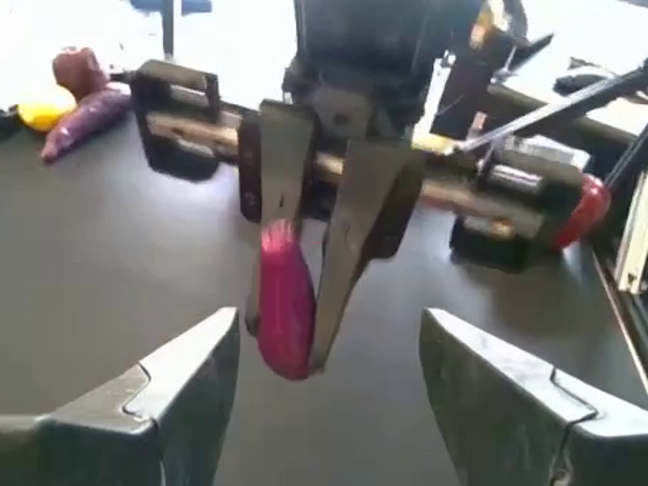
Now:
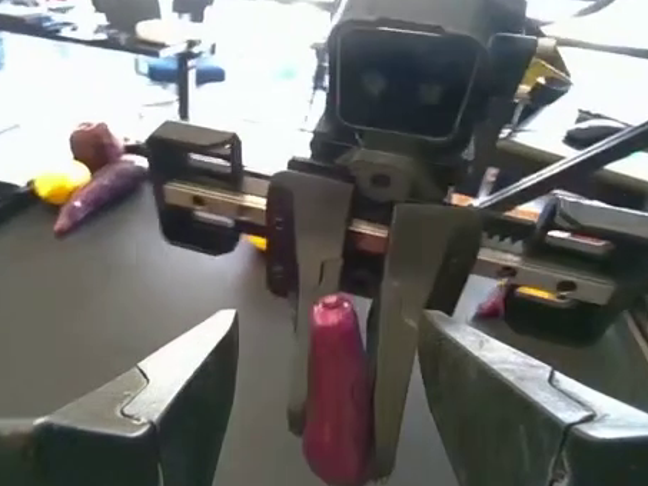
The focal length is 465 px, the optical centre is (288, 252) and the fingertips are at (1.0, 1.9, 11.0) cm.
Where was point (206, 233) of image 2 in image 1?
[188, 162]
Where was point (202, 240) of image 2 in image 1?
[184, 168]
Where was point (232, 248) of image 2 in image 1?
[211, 175]
